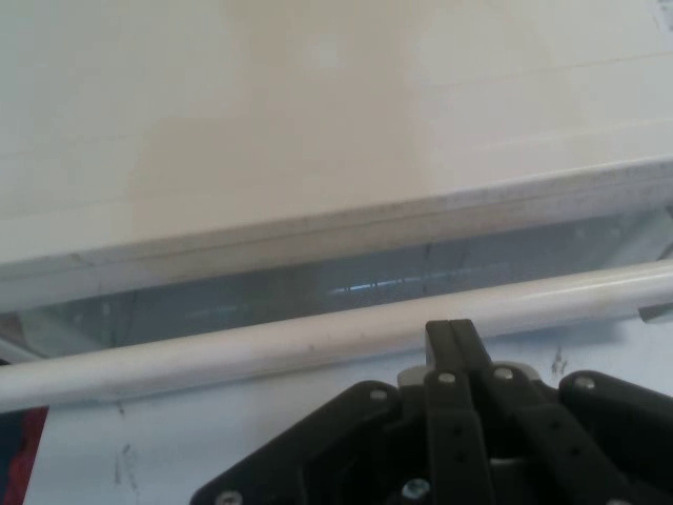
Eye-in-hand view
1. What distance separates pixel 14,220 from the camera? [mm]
274 millimeters
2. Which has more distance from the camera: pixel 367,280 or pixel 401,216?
pixel 367,280
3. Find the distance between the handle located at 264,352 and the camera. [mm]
269 millimeters
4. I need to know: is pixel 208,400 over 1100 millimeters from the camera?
no
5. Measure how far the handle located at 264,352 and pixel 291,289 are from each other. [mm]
299 millimeters
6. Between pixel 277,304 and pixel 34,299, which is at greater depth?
pixel 277,304
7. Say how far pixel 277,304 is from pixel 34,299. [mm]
282 millimeters
